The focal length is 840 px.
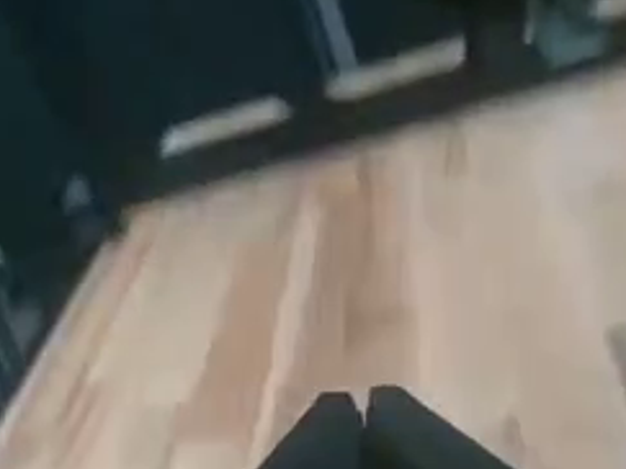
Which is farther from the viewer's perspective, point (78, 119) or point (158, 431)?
point (78, 119)

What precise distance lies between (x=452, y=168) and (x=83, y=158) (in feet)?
1.106

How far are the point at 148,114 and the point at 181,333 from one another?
312mm

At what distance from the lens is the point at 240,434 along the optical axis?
432 mm

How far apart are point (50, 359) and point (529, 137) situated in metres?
0.385

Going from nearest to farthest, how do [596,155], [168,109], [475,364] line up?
1. [475,364]
2. [596,155]
3. [168,109]

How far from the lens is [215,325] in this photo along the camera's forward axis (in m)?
0.540

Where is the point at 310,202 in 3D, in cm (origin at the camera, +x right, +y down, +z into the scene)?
(-0.3, -2.5, 66.5)

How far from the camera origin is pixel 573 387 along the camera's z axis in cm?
38.3

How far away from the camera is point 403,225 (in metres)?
0.577

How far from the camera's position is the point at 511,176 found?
0.589 m

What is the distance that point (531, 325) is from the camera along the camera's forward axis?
1.419 ft

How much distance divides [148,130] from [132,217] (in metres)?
0.090

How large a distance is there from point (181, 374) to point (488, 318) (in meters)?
0.185

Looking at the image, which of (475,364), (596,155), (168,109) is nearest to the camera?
(475,364)

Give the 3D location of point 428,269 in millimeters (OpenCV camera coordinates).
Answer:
(70, 22, 514)

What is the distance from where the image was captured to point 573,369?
1.290 ft

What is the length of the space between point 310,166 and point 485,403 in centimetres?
37.6

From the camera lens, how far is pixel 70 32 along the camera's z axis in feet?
2.428

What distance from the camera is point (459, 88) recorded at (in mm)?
720

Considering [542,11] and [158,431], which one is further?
[542,11]

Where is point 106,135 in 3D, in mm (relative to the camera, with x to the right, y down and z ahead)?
(-192, -91, 772)

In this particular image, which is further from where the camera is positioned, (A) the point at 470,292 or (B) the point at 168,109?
(B) the point at 168,109
